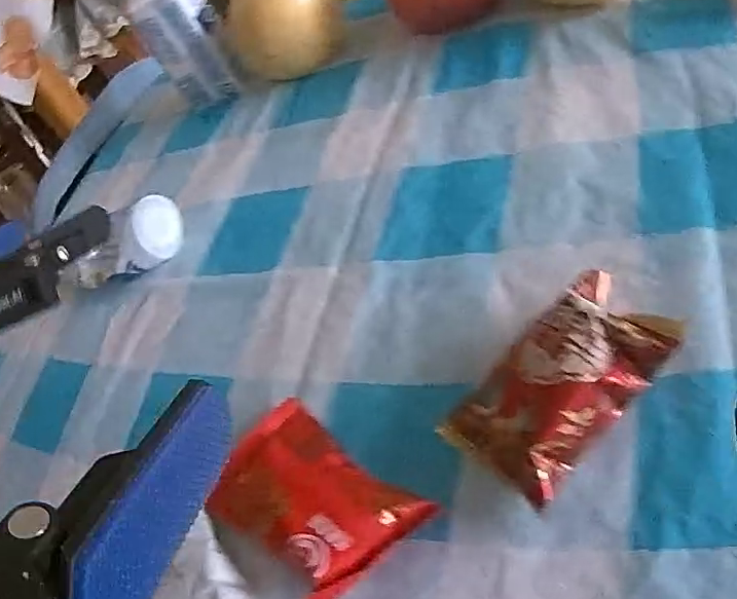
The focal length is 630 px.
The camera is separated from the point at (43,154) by 1453 millimeters.
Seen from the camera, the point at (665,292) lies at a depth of 199 millimeters.
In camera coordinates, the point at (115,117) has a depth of 541 millimeters.
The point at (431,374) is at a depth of 228 millimeters.
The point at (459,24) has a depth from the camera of 353 millimeters.
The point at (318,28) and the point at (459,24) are 93 millimeters apart.
